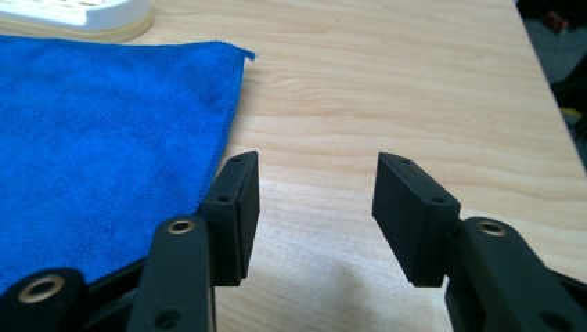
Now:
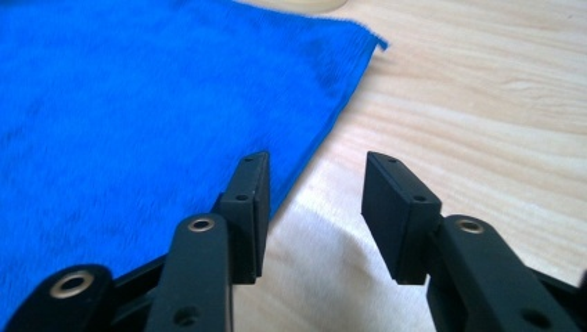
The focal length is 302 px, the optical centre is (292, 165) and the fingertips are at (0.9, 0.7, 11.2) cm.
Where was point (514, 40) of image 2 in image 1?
[289, 45]
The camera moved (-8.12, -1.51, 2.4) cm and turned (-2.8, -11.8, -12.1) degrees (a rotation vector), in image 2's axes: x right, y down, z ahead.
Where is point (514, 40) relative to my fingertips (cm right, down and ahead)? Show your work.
In image 1: (289, 45)
Lens distortion: small
Corrected for the turn = (289, 45) rotated by (2.8, 11.8, 12.1) degrees = (381, 33)
Disparity in x = 381 - 514 = -133 px
Pixels from centre = 381 - 292 = 89 px
Depth = (focal length * move right - pixels from centre * move ahead) / disparity = (302 * (-8.12) - 89 * 2.4) / (-133) = (-2452.24 - 213.6) / (-133) = -2665.84 / (-133) = 20.0 cm
Right of the camera: about 14.8 cm
Down from the camera: about -8.4 cm
Offset = (right, down, depth) - fingertips = (14.8, -8.4, 20.0) - (0.9, 0.7, 11.2) = (13.9, -9.1, 8.8) cm
Between the fingers? no
